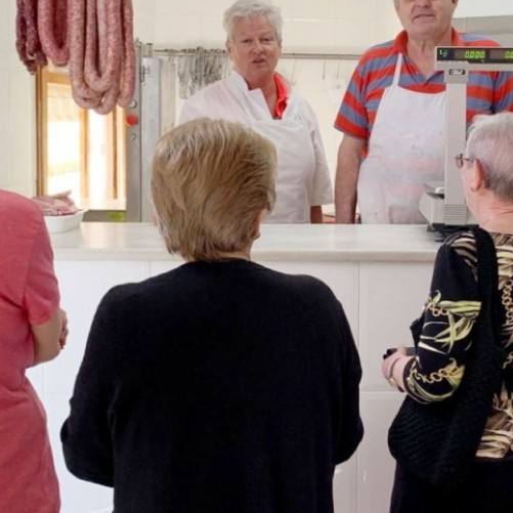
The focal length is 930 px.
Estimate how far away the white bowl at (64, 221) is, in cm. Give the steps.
Edge pixels: (44, 219), (85, 212)
True size ~ 13.9 cm
Size in pixels = sqrt((85 - 44)**2 + (219 - 212)**2) = 42 px
Depth = focal length * true size / size in pixels = 930 * 13.9 / 42 = 307.8 cm
